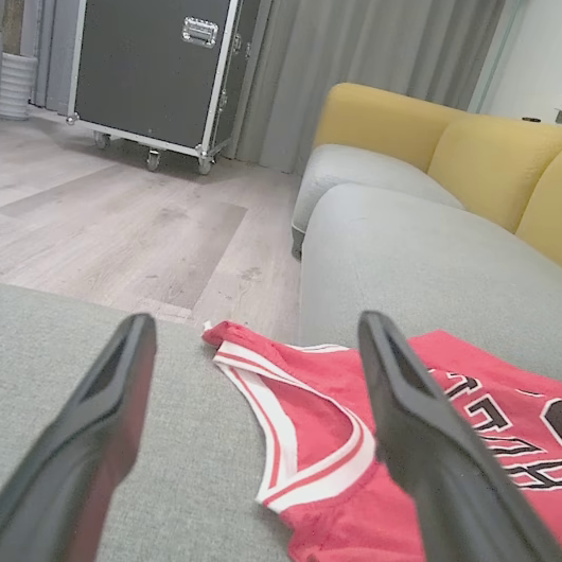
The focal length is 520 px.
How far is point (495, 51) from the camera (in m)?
3.12
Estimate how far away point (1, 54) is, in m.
2.53
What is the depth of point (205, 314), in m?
1.29
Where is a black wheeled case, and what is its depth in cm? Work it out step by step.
Position in the image: (169, 21)
Opposite edges: (81, 7), (234, 31)
Size in the image = sqrt((234 - 81)**2 + (31 - 7)**2) = 155 px
Real size ~ 71.1 cm
Depth = focal length * real size / size in the image = 520 * 71.1 / 155 = 238.5 cm
